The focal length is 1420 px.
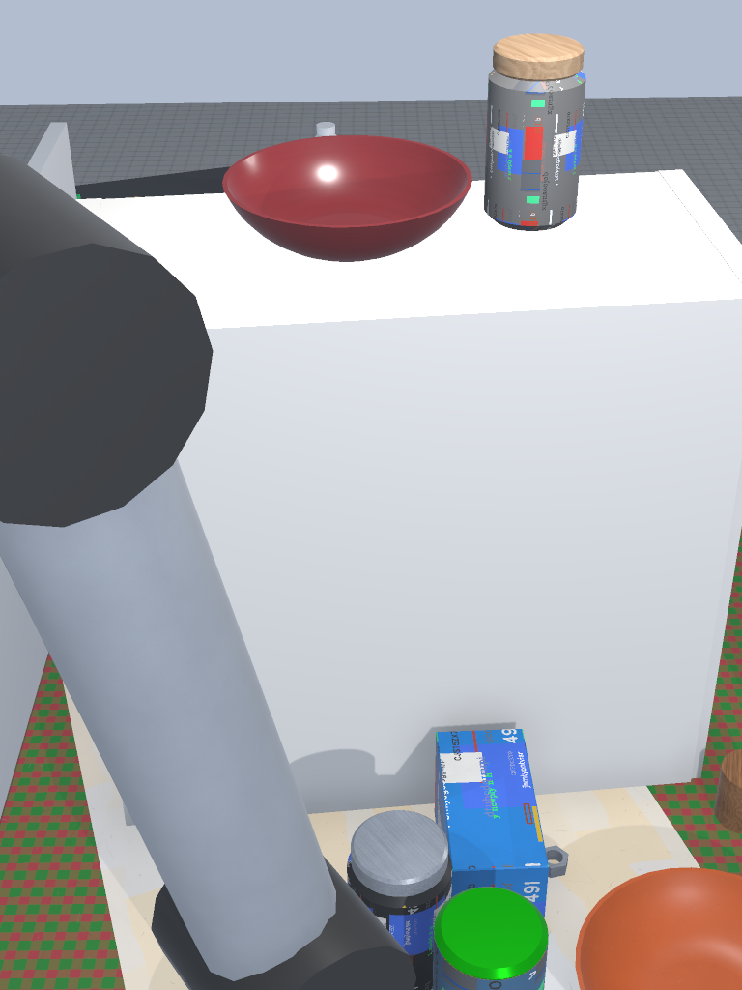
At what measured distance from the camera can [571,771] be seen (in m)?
1.058

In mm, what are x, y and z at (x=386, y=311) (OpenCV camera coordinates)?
(9, -109, 842)

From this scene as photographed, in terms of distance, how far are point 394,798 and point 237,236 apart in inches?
16.80

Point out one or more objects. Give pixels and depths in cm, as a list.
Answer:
- jar [403,880]: 85.6 cm
- box [490,812]: 94.3 cm

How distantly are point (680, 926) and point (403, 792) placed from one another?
221mm

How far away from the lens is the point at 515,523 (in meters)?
0.926

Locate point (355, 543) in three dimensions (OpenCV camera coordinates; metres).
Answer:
(-0.010, 0.032, 0.922)

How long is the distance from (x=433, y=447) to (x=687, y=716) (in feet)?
1.024

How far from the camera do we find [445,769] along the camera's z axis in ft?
3.206

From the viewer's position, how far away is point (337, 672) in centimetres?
98.1

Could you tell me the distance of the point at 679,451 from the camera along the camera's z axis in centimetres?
90.8

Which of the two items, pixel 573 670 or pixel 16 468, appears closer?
pixel 16 468

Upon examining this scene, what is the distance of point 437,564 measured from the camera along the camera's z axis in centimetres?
93.8

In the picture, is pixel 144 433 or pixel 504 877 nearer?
pixel 144 433

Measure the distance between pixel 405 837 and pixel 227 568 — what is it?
20.5 centimetres

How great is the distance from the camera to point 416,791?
105.3 cm

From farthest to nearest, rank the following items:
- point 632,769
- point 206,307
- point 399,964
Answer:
point 632,769 > point 206,307 > point 399,964

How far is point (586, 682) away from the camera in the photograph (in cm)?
101.0
